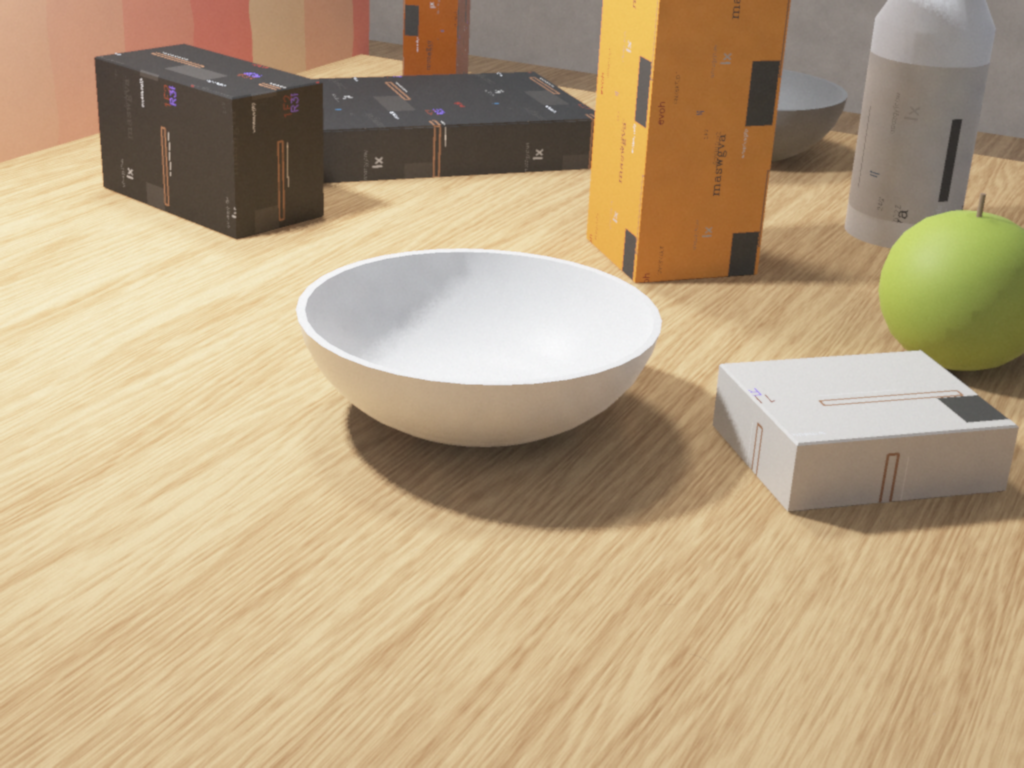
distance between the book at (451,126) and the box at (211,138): 17.0 cm
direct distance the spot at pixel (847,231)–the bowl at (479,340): 28.7 cm
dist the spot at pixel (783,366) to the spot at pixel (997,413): 8.1 cm
